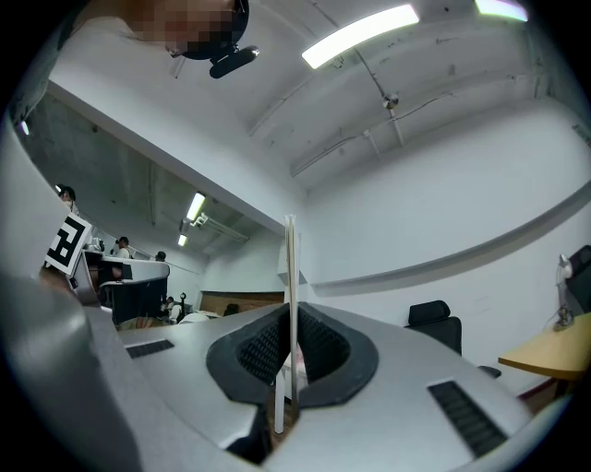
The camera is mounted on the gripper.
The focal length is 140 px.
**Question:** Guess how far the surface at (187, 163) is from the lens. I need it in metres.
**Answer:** 1.020m.

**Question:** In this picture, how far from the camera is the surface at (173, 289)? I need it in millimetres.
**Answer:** 4572mm.

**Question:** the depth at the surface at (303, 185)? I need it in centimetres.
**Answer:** 241.6cm.

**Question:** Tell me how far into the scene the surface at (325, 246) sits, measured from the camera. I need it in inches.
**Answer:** 67.7in.

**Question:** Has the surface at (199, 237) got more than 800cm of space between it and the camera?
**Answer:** No.

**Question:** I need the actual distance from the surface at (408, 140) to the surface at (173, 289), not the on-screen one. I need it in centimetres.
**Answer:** 835.8cm.

